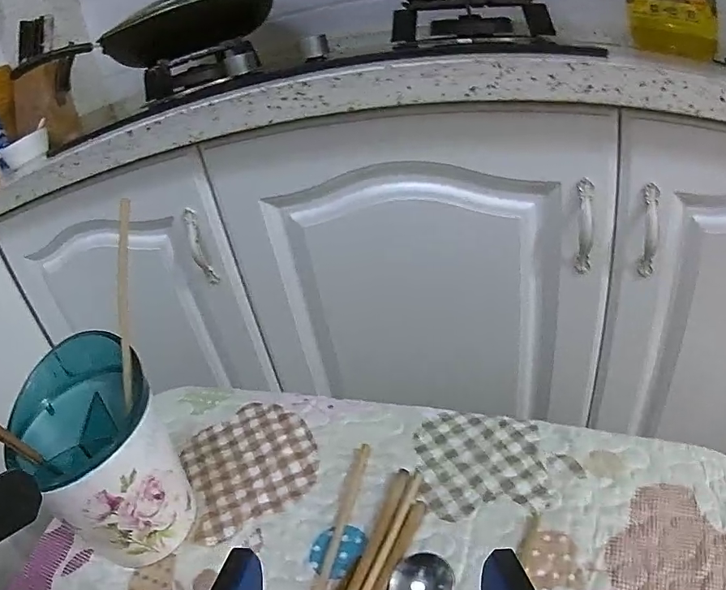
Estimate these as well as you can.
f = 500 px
From where this photo was taken, how far away is the floral utensil holder? Answer: 10.6 in.
Find a patchwork cloth. Give the pixel, then the depth in inches. Answer: (685,566), 9.2 in
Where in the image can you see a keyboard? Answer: No keyboard visible.
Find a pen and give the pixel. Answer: Not found.
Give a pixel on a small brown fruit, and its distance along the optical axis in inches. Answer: Not visible.
Tell me the distance between the camera and the metal spoon. Answer: 9.8 in.
